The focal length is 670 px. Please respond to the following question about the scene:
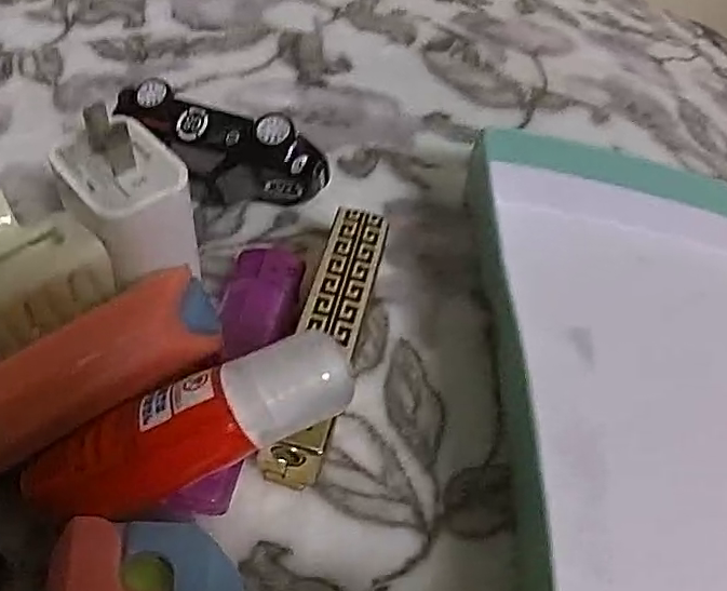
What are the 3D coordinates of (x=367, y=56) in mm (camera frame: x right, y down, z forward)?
(6, -111, 294)

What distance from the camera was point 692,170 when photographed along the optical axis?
276 mm

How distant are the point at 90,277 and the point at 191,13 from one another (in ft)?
0.669

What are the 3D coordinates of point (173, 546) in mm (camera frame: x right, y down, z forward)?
(-38, 50, 123)

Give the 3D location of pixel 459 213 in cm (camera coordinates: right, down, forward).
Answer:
(3.4, -2.9, 23.0)

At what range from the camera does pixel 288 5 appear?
0.322 metres

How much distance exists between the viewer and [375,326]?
0.193m

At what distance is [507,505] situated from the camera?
0.533 feet

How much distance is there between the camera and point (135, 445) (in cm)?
12.6

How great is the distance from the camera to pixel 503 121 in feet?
0.897

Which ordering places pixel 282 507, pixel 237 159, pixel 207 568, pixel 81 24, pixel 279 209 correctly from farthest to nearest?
pixel 81 24, pixel 279 209, pixel 237 159, pixel 282 507, pixel 207 568

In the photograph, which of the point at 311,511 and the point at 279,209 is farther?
the point at 279,209

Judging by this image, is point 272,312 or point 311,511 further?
point 272,312

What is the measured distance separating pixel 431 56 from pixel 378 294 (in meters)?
0.156

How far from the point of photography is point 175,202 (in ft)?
0.539

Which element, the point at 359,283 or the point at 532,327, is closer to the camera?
the point at 359,283

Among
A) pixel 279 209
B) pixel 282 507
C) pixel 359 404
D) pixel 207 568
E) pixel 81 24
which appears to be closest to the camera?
pixel 207 568

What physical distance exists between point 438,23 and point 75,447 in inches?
11.46

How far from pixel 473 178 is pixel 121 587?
16.2 cm

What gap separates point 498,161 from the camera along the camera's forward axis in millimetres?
231

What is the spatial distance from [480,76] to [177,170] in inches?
7.18

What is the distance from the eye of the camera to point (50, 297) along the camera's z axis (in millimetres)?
154

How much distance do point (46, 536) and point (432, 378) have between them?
0.110 metres
